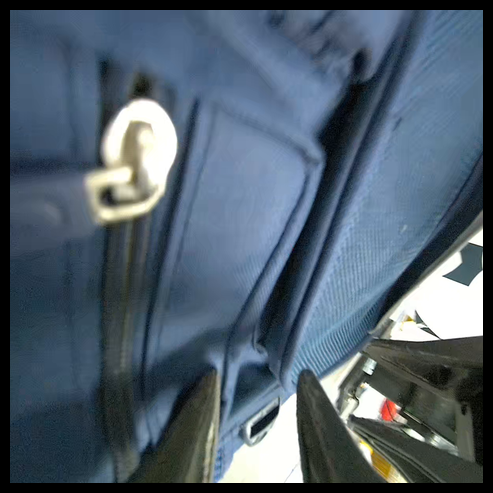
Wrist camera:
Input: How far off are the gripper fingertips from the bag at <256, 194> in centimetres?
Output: 6.6
